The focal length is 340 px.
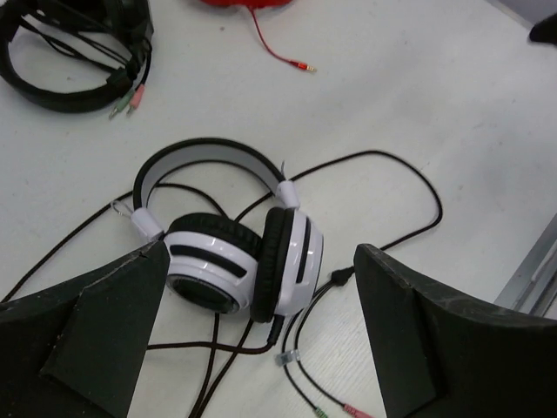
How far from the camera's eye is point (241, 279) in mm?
261

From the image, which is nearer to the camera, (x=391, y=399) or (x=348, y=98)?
(x=391, y=399)

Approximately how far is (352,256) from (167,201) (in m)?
0.207

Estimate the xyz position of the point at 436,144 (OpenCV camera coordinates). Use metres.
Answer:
(0.211, -0.086, 0.435)

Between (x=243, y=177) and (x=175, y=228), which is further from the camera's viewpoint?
(x=243, y=177)

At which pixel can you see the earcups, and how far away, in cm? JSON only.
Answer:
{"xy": [235, 261], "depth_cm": 25.6}

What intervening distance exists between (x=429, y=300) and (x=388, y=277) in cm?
2.2

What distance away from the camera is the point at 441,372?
7.3 cm

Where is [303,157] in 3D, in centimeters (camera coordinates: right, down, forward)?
(3.7, -6.5, 40.7)

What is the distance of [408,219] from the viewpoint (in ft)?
1.288

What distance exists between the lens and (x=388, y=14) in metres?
0.515

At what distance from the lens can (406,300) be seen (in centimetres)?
9.2

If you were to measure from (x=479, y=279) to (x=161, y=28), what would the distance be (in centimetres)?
50.3

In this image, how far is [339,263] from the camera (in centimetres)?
36.5

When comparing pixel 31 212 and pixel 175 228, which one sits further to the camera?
pixel 31 212

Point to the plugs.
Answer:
(348, 409)

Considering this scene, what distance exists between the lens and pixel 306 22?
0.489 meters

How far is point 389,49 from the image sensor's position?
48.8cm

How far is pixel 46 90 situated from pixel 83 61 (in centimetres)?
5.8
